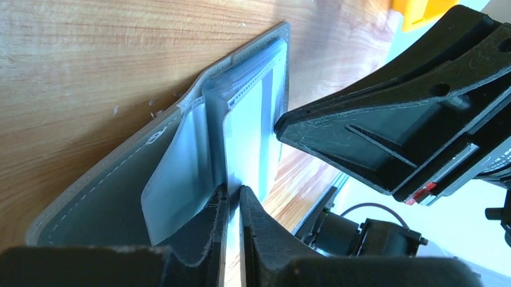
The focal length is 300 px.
Query: Give the horizontal offset in the image from the fingertips to the grey card holder at pixel <95, 217>. (in millimeters) Roughly is fine.
Result: Left: 42 millimetres.
